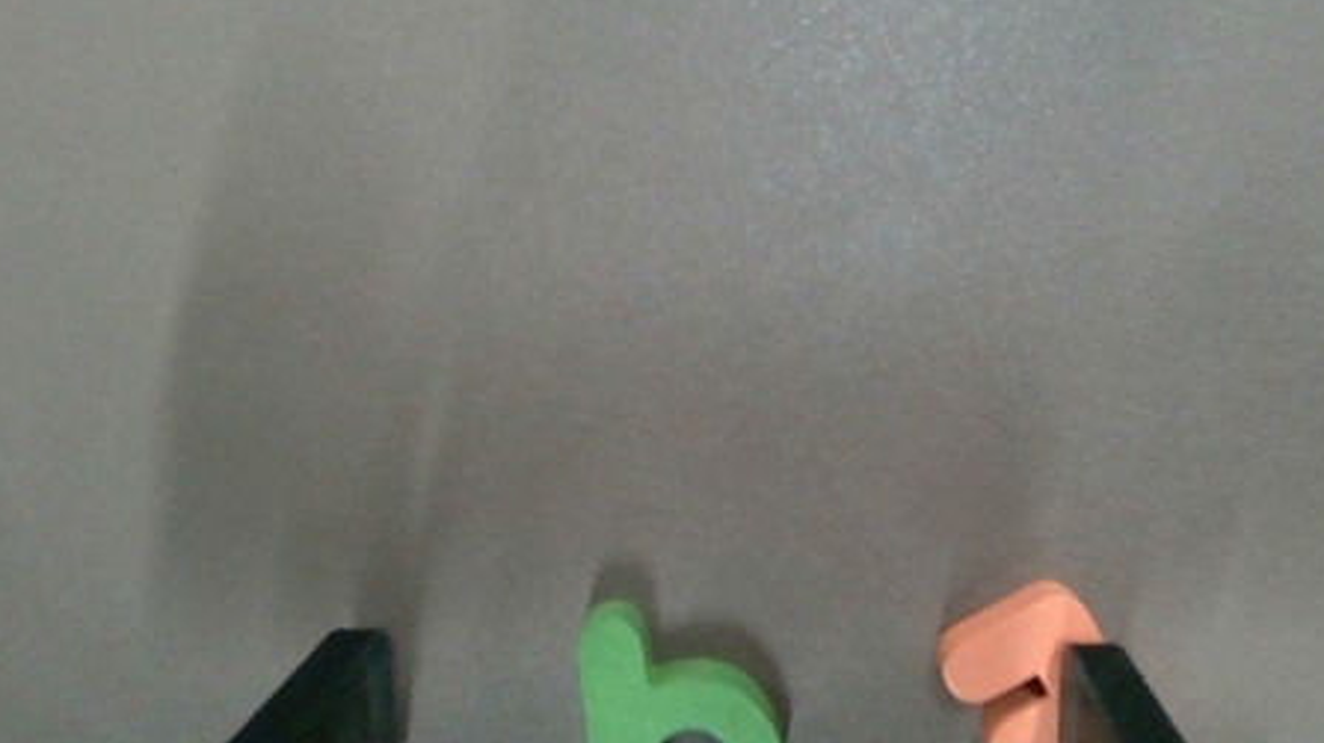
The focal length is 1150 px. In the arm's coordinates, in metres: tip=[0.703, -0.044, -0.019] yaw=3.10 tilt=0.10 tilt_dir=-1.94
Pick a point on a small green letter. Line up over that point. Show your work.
Small green letter: at (638, 705)
Spot straight below the gripper: (731, 694)
Gap right in the image ≈ -0.011 m
Gap up in the image ≈ 0.006 m
Image right, in the arm's axes = (cos(yaw), sin(yaw)) = (cos(3.10), sin(3.10)) = (-0.999, 0.042)
Image up, in the arm's axes = (-sin(yaw), cos(yaw)) = (-0.042, -0.999)
Move = gap right × image right + gap up × image up = -0.011 × (-0.999, 0.042) + 0.006 × (-0.042, -0.999) = (0.011, -0.006) m
New position = tip + move = (0.703, -0.044) + (0.011, -0.006) = (0.714, -0.050) m
Length of the move = √(0.011² + (-0.006)²) = 0.013 m
Lined up before the move (within 0.02 m)? 0.013 < 0.02, so yes
